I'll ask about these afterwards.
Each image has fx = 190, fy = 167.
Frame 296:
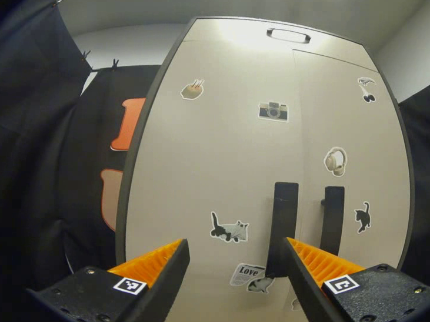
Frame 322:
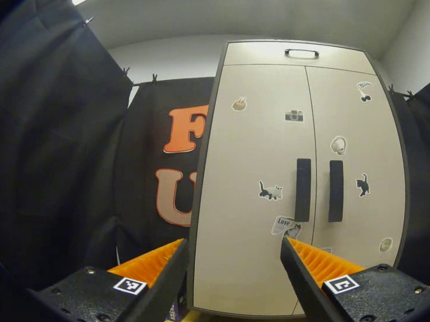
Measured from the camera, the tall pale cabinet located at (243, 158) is 16.6 in away.
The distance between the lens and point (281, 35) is 65.6 in.
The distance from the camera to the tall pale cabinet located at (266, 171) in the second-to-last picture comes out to 10.1 in.
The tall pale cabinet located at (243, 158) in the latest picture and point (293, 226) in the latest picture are 8.0 in apart.
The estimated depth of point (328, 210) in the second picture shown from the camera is 13.1 in.
